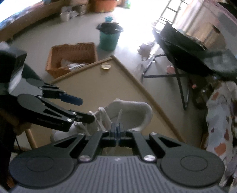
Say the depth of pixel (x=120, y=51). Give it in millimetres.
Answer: 1135
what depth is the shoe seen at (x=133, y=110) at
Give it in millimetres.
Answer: 237
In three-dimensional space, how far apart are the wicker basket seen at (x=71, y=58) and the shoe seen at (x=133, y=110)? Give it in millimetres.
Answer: 879
